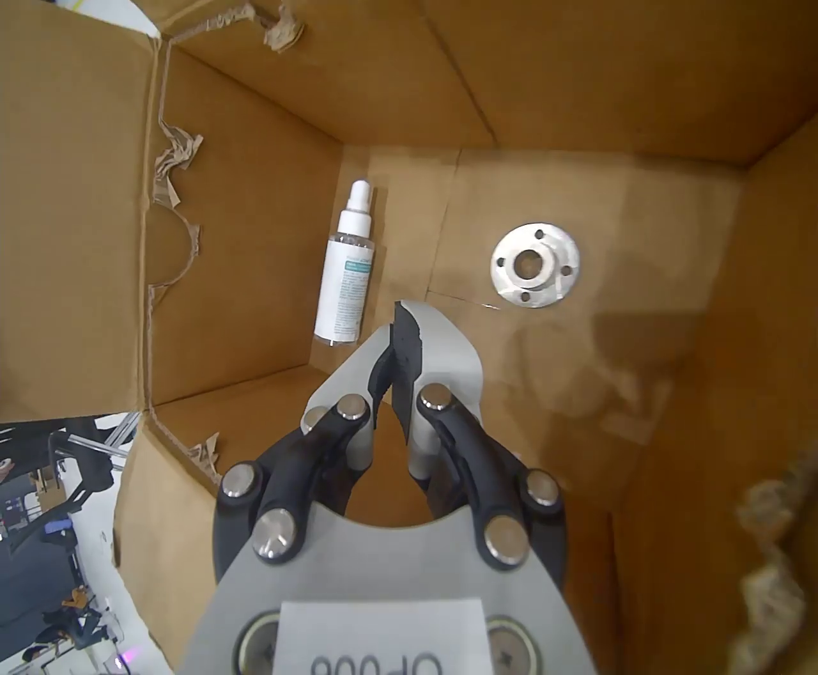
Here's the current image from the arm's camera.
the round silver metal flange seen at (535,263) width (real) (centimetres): 5.5
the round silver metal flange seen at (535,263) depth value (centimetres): 20.1
